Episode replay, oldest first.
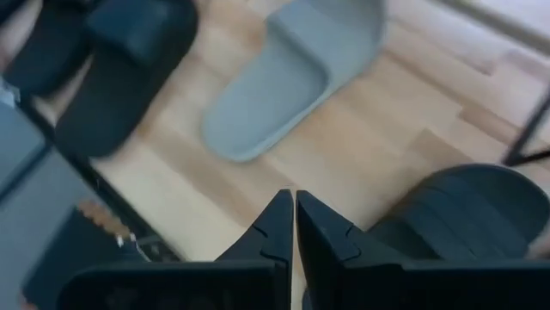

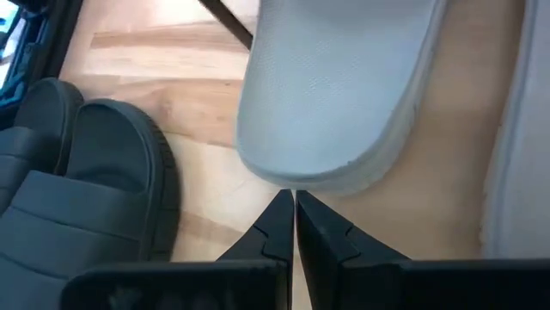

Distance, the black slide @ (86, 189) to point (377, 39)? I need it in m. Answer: Close to 0.171 meters.
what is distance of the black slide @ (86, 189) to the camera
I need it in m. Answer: Close to 0.158 meters.
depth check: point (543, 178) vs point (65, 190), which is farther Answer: Point (65, 190) is deeper.
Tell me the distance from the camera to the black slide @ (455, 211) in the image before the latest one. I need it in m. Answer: Roughly 0.228 meters from the viewpoint.
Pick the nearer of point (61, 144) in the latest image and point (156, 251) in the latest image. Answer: That would be point (156, 251) in the latest image.
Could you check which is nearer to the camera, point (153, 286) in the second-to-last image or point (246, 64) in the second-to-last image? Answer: That's point (153, 286) in the second-to-last image.
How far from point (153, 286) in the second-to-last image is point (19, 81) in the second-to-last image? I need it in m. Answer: Roughly 0.457 meters in a straight line.
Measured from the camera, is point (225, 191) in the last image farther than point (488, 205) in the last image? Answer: Yes
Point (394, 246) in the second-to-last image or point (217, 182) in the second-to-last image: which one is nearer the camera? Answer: Pretty sure it's point (394, 246) in the second-to-last image.
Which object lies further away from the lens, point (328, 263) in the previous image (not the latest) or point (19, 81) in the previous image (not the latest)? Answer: point (19, 81) in the previous image (not the latest)
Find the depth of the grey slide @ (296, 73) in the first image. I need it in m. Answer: The depth is 0.307 meters.
